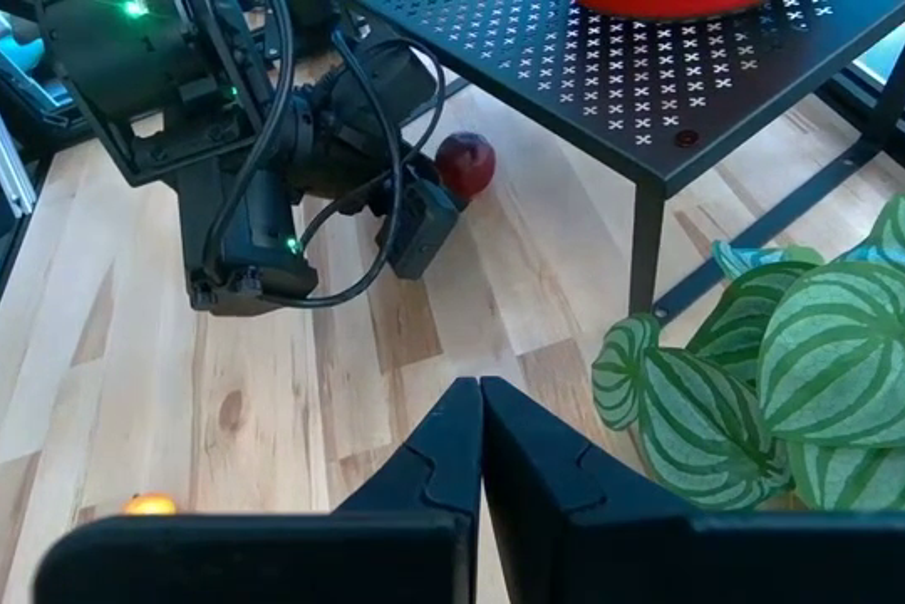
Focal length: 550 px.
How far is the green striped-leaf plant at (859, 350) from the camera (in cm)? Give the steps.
True span ~ 5.7 cm
Edge pixels: (856, 445), (863, 262)
Apparent span = sqrt((863 - 856)**2 + (445 - 262)**2) = 183 px
Distance = focal length * true span / apparent span = 550 * 5.7 / 183 = 17.1 cm
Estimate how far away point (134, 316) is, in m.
0.458
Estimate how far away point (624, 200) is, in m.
0.394
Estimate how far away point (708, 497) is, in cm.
20.7
